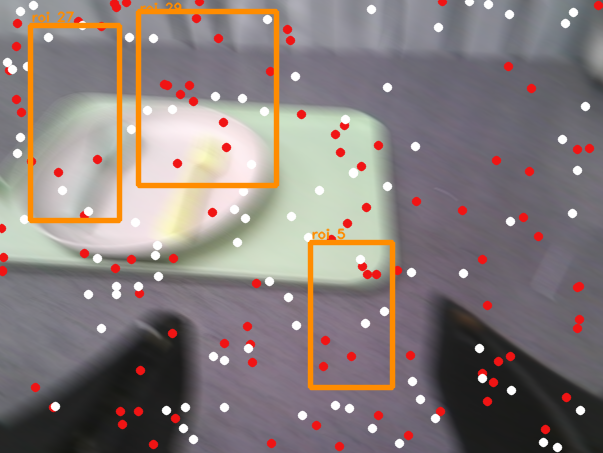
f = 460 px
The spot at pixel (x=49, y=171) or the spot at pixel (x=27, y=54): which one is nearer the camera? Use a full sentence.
Of the spot at pixel (x=49, y=171) and the spot at pixel (x=27, y=54), the camera is closer to the spot at pixel (x=49, y=171).
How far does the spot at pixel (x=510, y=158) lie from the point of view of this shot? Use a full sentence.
The z-distance from the camera to the spot at pixel (x=510, y=158) is 20.1 inches.
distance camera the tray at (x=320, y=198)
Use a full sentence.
In camera coordinates, the tray at (x=320, y=198) has a depth of 18.1 inches.
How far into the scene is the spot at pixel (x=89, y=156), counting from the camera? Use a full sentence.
The spot at pixel (x=89, y=156) lies at roughly 19.8 inches from the camera.
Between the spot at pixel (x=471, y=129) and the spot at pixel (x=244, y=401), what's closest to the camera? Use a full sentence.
Between the spot at pixel (x=244, y=401) and the spot at pixel (x=471, y=129), the nearer to the camera turns out to be the spot at pixel (x=244, y=401).
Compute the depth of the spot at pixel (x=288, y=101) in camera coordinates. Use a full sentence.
From the viewpoint of this photo, the spot at pixel (x=288, y=101) is 23.6 inches away.
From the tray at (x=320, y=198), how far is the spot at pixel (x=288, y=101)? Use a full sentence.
The actual distance between the tray at (x=320, y=198) and the spot at pixel (x=288, y=101) is close to 7.7 inches.
